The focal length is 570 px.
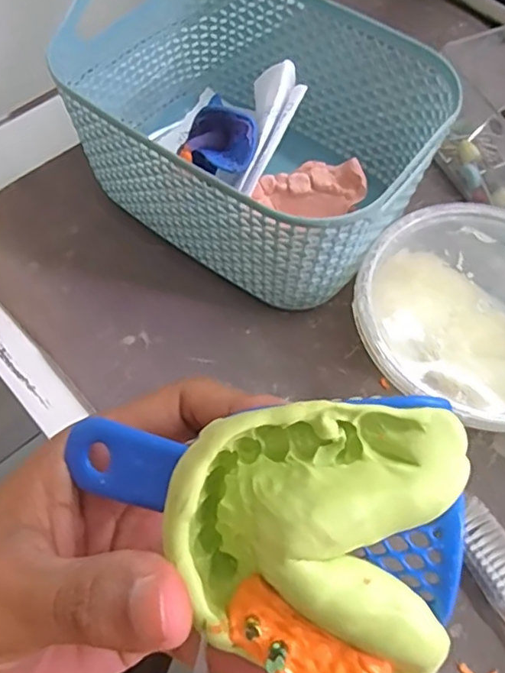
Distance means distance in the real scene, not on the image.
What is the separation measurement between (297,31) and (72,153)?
0.460 feet

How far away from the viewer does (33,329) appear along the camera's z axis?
274mm

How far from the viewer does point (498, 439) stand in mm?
257

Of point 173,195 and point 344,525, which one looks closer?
point 344,525

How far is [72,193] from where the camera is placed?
1.015ft

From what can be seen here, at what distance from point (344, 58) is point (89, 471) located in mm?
228

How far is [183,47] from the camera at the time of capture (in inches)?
12.33

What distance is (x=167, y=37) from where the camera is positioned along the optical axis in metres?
0.303

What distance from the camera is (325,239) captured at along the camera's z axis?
216 mm

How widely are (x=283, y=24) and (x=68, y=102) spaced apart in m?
0.121

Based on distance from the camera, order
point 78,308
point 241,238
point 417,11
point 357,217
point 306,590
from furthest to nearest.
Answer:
point 417,11
point 78,308
point 241,238
point 357,217
point 306,590

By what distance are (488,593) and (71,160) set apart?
0.961ft

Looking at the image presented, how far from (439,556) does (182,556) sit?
0.179ft

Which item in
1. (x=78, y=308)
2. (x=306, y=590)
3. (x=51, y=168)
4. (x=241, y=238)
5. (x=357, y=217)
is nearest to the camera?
(x=306, y=590)

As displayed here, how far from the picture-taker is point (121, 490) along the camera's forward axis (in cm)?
16.0

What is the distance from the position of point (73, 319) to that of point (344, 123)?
0.573 feet

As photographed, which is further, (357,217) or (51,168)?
(51,168)

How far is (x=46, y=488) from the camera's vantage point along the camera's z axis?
0.541 ft

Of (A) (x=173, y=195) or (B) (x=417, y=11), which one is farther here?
(B) (x=417, y=11)

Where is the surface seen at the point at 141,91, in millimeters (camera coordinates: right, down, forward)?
(-62, -137, 312)

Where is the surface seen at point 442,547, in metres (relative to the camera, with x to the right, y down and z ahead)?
(0.039, 0.044, 0.121)

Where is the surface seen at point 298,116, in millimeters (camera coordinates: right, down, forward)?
(25, -124, 318)

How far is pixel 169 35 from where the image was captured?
303mm
